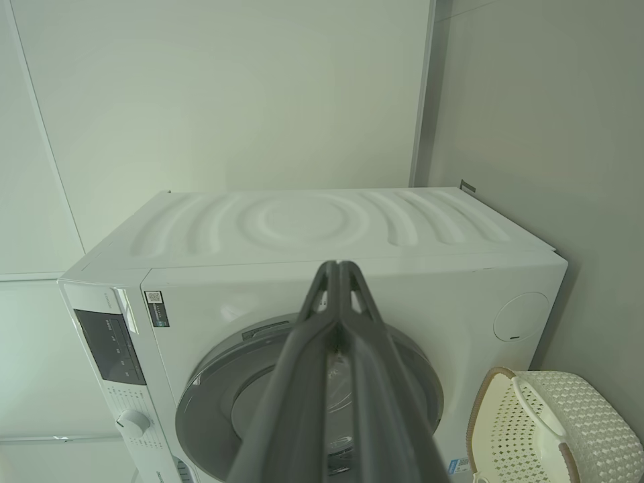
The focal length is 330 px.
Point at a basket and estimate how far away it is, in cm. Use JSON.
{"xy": [531, 447], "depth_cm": 61.2}
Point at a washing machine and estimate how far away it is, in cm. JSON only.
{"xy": [185, 289], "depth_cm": 47.6}
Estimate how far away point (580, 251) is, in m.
0.521
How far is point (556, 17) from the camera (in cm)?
55.5
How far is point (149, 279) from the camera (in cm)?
48.2
